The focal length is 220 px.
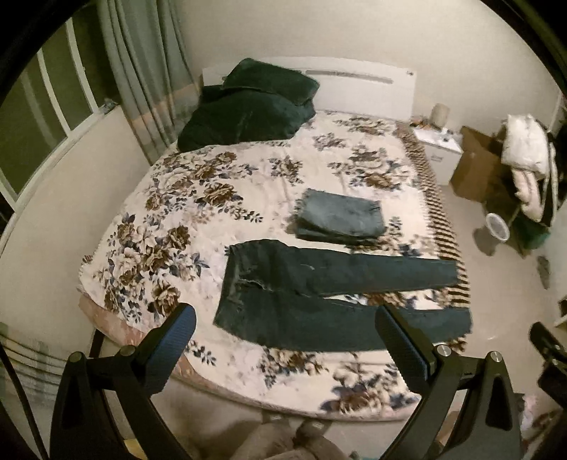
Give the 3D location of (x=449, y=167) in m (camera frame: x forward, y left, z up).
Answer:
(1.308, -1.359, 0.585)

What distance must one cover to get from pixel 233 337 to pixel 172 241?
47.6 cm

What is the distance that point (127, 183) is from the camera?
1.223m

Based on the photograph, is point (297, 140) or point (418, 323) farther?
point (297, 140)

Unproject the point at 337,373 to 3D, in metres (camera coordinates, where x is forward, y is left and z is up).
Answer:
(0.537, -0.162, -0.397)

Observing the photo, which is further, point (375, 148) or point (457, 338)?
point (375, 148)

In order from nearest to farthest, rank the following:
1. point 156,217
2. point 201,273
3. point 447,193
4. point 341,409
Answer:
point 341,409
point 201,273
point 156,217
point 447,193

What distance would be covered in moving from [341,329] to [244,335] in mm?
295

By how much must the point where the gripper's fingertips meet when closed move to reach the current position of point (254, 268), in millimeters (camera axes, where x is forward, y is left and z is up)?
(590, 94, -65)

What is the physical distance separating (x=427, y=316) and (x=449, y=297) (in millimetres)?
126

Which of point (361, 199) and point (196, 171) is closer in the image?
point (361, 199)

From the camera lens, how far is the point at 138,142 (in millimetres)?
1222

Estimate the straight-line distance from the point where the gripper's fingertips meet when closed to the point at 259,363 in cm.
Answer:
56.1

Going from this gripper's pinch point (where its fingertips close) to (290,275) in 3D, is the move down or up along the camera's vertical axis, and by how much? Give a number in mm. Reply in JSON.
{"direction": "down", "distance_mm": 81}

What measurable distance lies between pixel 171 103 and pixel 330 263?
172.8 centimetres

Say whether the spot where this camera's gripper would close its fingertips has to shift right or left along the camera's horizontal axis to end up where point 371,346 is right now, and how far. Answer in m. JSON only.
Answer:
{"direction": "right", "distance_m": 0.264}

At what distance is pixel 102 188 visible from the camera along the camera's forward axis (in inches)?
39.73

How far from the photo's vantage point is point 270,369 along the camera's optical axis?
0.561 meters

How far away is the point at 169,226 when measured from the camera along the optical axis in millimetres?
874

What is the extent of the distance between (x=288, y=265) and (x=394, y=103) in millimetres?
1552

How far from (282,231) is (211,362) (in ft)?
1.721

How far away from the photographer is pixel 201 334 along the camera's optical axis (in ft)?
2.010

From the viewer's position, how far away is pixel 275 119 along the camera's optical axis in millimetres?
1156

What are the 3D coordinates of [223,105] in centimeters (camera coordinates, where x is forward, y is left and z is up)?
(119.7, 39.5, 88.0)

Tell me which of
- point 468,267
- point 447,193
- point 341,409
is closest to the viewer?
point 341,409

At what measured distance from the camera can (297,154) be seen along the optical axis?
110.2cm

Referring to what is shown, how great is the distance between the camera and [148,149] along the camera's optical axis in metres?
1.288
